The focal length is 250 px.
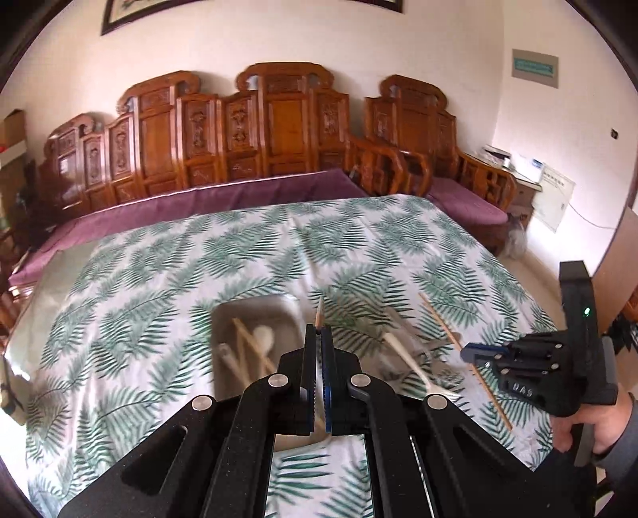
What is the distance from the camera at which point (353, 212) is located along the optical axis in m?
0.662

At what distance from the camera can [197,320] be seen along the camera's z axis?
0.358 metres

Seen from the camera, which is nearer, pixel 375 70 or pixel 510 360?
pixel 510 360

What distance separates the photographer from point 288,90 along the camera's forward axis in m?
1.022

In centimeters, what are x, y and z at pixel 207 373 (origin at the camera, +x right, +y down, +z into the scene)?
(-15.3, 14.0, 29.1)

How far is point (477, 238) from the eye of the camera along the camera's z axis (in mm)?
1030

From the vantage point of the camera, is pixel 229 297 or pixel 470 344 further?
pixel 229 297

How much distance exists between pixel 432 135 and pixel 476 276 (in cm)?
126.8

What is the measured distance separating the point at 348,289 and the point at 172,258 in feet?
1.269

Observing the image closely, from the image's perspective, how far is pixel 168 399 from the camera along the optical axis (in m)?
0.251

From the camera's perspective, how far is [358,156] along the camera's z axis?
112.6cm

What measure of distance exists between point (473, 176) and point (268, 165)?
1.265 meters

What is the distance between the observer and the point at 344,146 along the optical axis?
122.4 centimetres

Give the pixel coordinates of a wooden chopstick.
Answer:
(319, 312)

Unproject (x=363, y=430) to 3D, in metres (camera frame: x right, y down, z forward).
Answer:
(0.014, 0.051, 0.066)

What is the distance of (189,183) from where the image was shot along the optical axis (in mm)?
1121

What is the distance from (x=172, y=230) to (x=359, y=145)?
927 mm

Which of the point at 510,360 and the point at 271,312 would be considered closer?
the point at 510,360

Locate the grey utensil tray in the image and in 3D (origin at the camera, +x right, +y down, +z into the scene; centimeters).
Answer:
(279, 307), at (-5.7, 5.3, 35.2)
